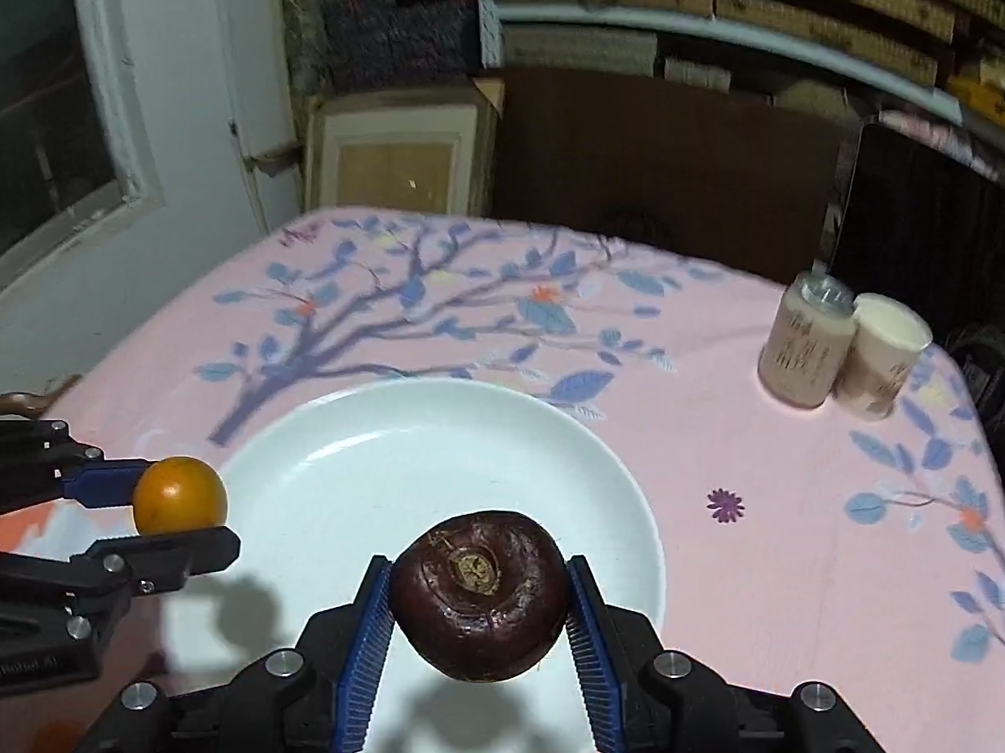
<question>Would you mind estimating how wide the dark purple-brown fruit is? Reply in plain English.</question>
<answer>The real-world width of the dark purple-brown fruit is close to 1.6 in.</answer>
<question>How far does the dark purple-brown fruit lie from the point of view of this shot? Reply in plain English.</question>
<answer>The z-distance from the camera to the dark purple-brown fruit is 4.1 in.</answer>
